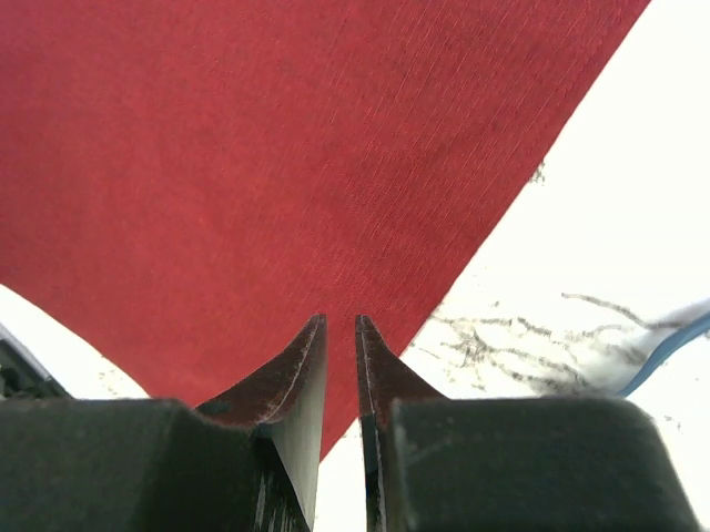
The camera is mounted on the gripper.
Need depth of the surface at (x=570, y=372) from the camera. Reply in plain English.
The z-distance from the camera to the surface at (x=570, y=372) is 19.4 centimetres.
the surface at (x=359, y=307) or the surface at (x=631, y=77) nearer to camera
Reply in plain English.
Looking at the surface at (x=359, y=307) and the surface at (x=631, y=77), what sits nearer the lens is the surface at (x=631, y=77).
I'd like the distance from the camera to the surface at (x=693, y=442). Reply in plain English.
The surface at (x=693, y=442) is at a depth of 17.8 centimetres.
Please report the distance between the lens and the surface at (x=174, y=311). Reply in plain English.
The surface at (x=174, y=311) has a depth from the camera of 31.8 centimetres.
